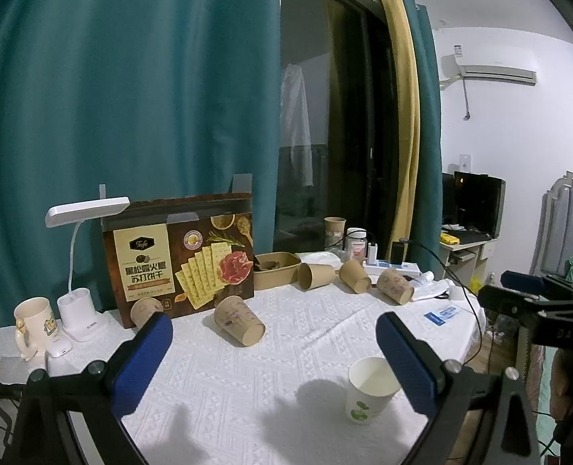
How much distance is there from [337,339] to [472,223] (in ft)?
5.804

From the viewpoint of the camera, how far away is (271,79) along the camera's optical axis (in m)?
0.552

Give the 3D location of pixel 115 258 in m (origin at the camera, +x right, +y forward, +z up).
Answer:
(-0.335, 0.396, -0.048)

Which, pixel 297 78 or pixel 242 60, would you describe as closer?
pixel 242 60

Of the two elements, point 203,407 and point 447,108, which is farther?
point 447,108

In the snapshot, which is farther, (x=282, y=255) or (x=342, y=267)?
(x=282, y=255)

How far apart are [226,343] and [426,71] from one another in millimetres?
1528

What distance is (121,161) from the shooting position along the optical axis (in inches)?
17.70

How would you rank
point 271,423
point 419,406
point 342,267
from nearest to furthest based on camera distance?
point 419,406 < point 271,423 < point 342,267

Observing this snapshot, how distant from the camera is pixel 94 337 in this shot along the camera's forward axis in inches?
14.44

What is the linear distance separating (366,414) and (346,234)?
684 mm

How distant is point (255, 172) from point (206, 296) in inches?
13.48

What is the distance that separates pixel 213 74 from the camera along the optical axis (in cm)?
52.9

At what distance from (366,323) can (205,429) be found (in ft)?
1.293

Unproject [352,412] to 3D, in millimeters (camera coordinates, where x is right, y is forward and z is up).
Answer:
(92, 254, -237)

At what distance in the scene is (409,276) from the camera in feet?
2.261

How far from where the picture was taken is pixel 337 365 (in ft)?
1.247

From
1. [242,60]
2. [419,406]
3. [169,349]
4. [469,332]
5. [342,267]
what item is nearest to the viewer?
[419,406]

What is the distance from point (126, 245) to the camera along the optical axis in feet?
1.333

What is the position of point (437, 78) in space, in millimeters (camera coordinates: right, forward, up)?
(1108, 1269, 1125)

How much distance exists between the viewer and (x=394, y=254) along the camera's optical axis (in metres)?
0.756

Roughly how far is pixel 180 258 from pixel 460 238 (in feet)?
4.965

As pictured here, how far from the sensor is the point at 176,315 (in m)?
0.494
